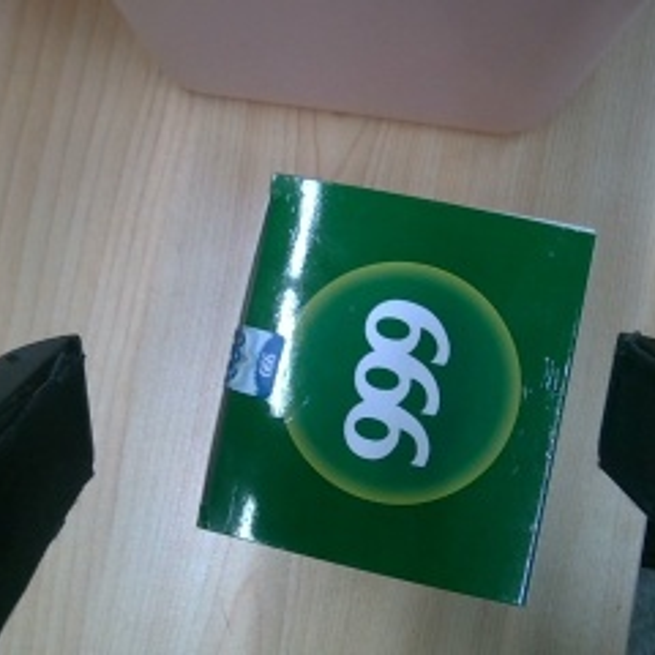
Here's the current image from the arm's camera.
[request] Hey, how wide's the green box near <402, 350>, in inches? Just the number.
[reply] 2.9
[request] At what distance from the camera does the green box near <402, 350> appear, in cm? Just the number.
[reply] 13.5
